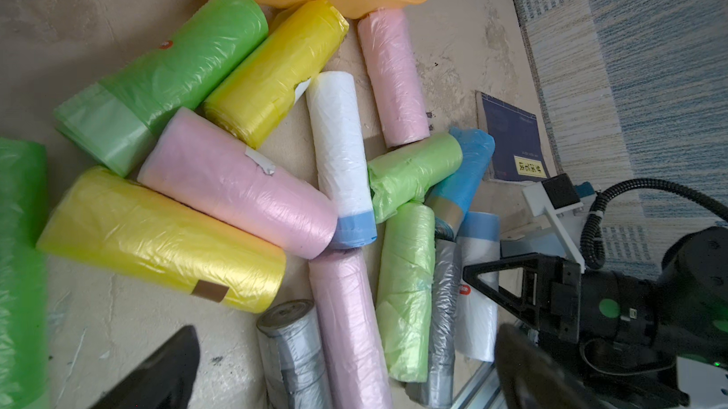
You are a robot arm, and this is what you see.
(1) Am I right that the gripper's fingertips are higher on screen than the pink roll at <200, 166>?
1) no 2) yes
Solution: 1
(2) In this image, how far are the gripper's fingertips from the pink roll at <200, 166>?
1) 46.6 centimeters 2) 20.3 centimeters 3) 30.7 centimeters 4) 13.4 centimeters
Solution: 4
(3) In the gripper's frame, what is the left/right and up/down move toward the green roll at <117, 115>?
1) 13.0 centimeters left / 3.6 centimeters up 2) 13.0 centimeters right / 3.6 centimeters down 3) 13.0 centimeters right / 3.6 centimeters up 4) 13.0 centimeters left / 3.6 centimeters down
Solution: 1
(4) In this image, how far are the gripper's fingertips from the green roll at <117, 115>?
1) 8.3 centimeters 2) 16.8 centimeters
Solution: 2
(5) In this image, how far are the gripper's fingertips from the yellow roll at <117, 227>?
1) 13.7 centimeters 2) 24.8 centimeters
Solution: 1
